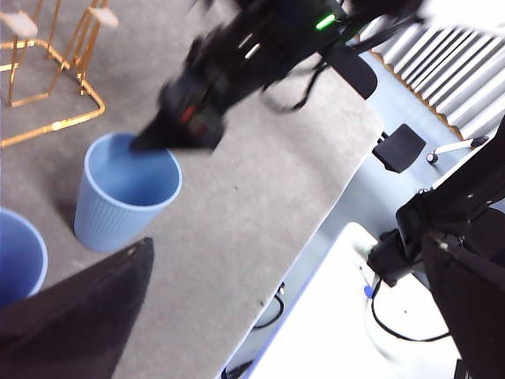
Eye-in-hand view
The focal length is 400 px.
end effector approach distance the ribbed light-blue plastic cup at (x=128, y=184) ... 26.0 centimeters.
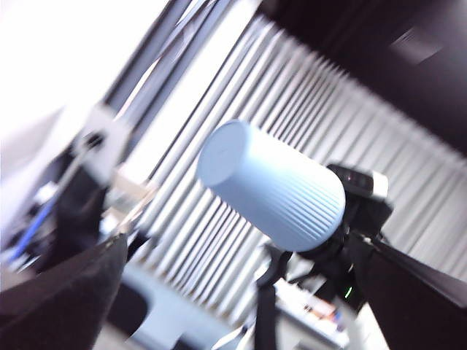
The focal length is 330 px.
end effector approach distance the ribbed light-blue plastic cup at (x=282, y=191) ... 18.0 centimeters.
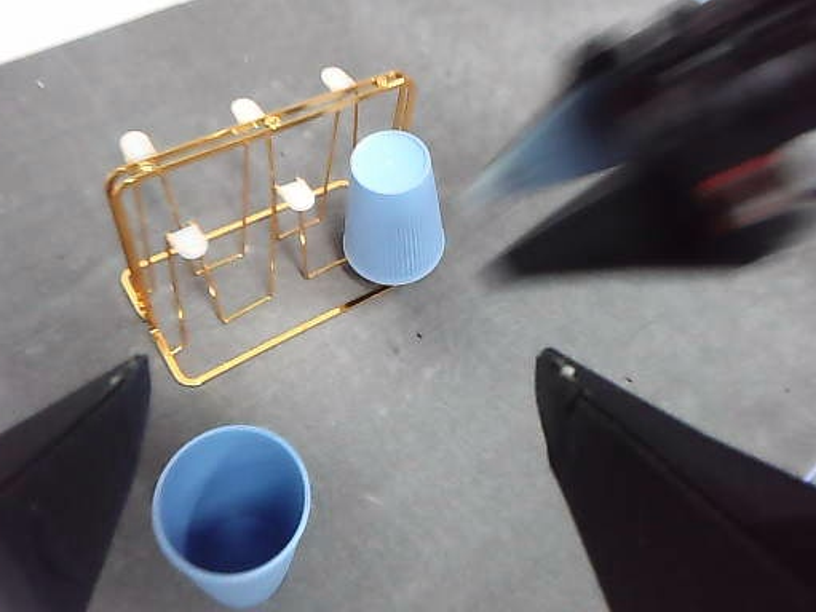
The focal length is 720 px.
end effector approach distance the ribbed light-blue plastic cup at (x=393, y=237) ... 37.7 centimeters.
